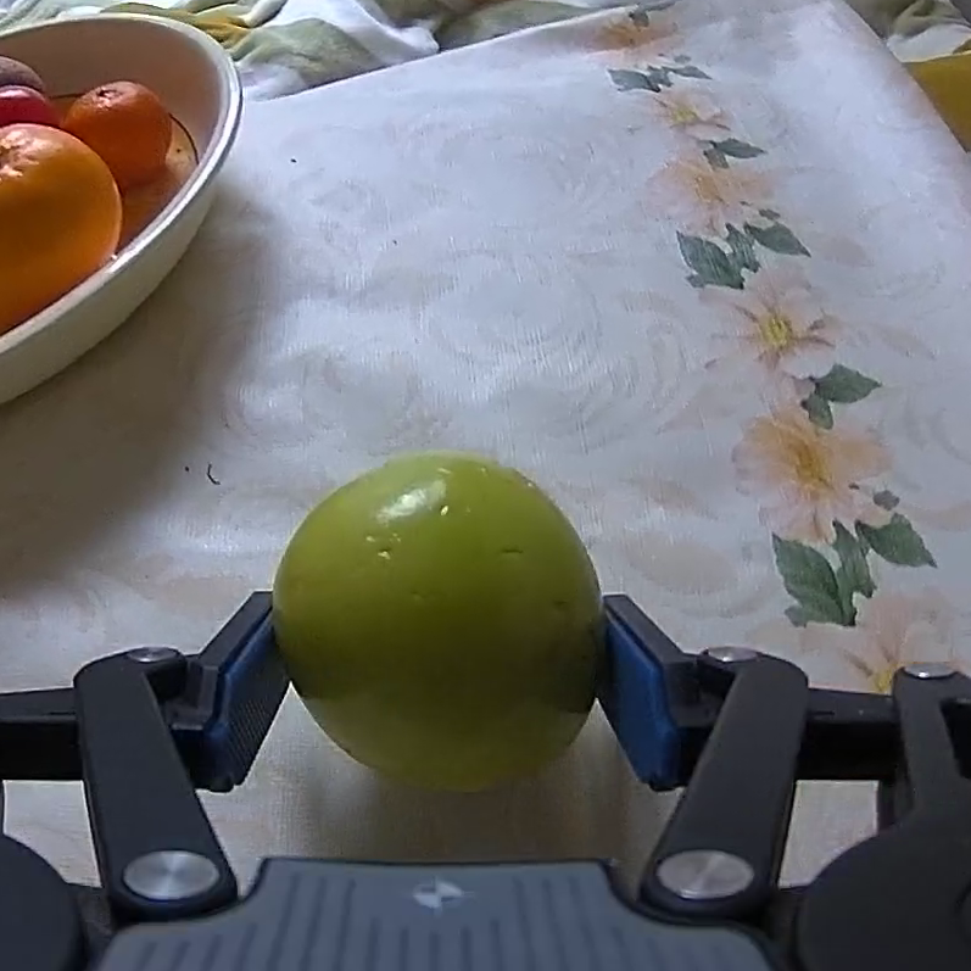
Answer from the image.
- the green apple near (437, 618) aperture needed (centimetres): 4
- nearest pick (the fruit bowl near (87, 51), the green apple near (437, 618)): green apple
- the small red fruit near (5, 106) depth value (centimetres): 24
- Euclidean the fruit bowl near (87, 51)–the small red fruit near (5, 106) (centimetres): 7
